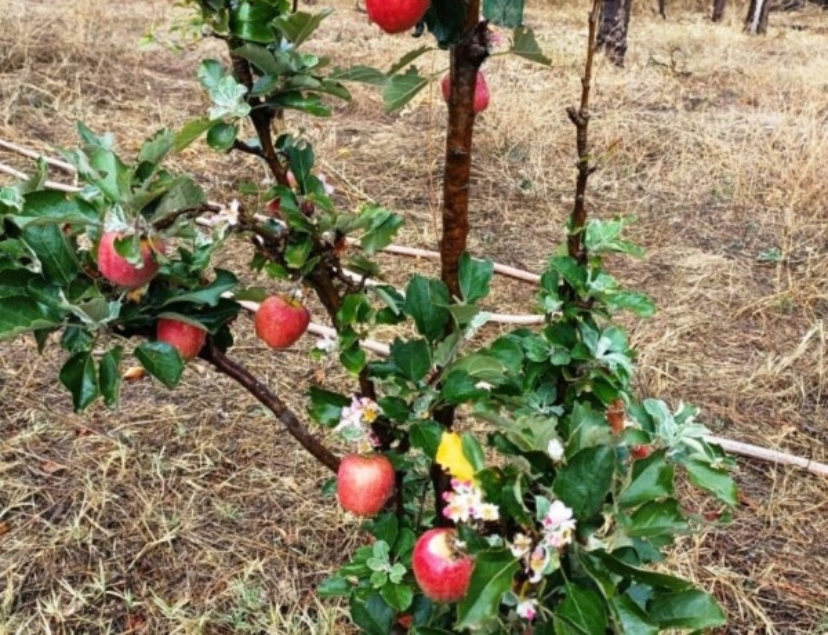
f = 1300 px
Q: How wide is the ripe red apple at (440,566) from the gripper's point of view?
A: 0.07 m
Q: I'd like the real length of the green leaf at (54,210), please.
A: 0.10 m
